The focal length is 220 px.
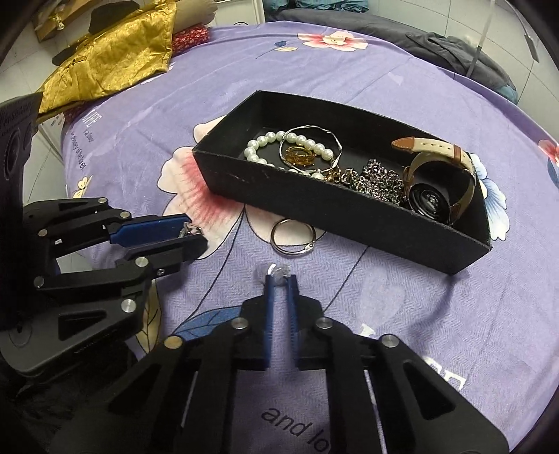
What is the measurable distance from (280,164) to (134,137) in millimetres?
207

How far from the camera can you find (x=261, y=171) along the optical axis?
0.117 metres

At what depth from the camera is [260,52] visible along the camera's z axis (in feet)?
1.083

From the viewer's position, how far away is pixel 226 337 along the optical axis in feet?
0.234

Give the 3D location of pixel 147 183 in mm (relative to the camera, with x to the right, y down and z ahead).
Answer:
(-126, -41, 176)

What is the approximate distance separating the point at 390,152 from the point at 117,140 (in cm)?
33.4

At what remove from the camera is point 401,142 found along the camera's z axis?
0.390 ft

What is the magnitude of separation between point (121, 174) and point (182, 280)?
0.509 ft

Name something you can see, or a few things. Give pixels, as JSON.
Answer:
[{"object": "small blurred silver ring", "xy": [278, 270]}]

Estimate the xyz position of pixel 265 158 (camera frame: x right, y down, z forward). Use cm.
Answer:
(-1.2, -5.8, 17.6)

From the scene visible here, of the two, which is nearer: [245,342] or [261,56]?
[245,342]

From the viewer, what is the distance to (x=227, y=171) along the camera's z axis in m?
0.130

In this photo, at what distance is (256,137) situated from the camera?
19.2 centimetres

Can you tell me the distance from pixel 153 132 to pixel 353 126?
0.754 feet

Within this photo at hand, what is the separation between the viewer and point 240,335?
0.245 ft

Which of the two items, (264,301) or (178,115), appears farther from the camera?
(178,115)

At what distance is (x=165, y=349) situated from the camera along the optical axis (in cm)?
6.1
